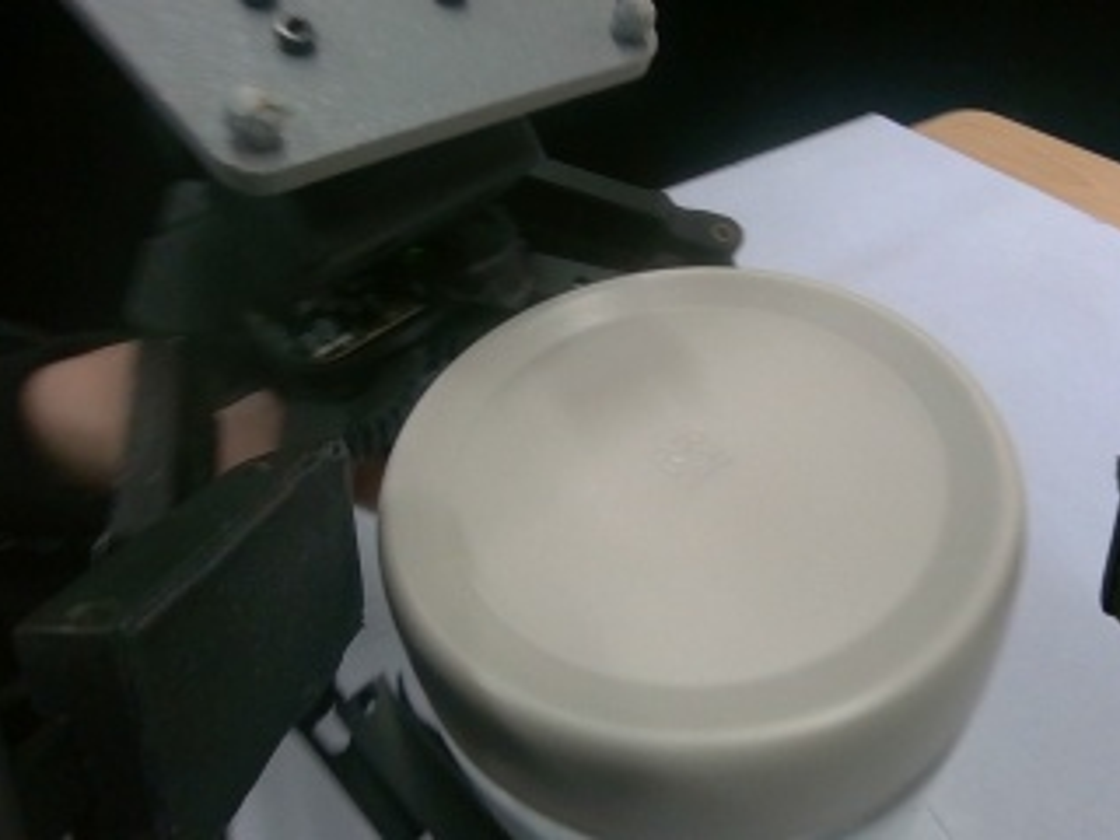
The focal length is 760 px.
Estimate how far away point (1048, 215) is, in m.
0.451
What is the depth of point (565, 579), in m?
0.075
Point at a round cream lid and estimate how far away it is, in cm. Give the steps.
Position in the image: (701, 481)
Endpoints: (383, 554), (1023, 554)
Apparent size = 1023 − 383 = 640 px
Actual size ≈ 6.5 cm
Distance = focal length × actual size / apparent size = 760 × 6.5 / 640 = 7.7 cm
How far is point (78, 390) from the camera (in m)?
0.200
